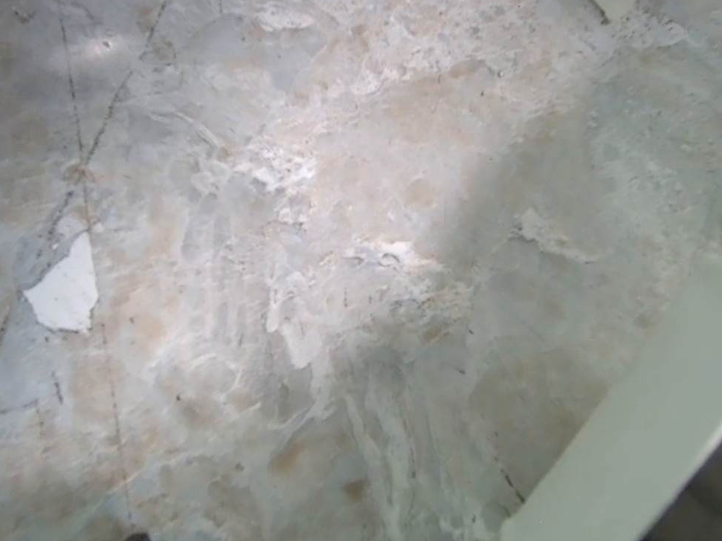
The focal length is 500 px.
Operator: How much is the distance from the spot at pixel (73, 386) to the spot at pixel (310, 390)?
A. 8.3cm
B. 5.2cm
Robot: B
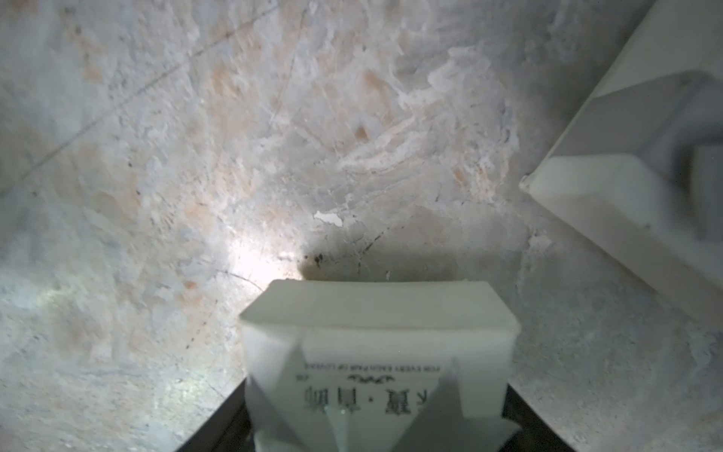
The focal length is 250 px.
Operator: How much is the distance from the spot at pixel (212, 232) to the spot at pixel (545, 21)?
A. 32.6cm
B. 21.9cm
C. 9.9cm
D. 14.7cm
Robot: D
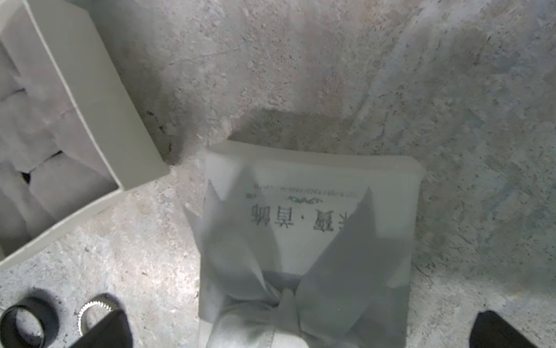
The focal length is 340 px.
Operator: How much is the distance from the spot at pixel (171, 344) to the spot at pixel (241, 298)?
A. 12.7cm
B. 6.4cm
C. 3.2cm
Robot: B
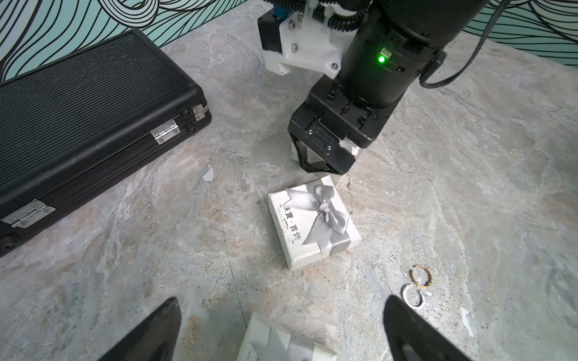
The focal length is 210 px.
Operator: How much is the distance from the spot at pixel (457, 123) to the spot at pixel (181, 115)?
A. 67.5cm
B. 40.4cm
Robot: B
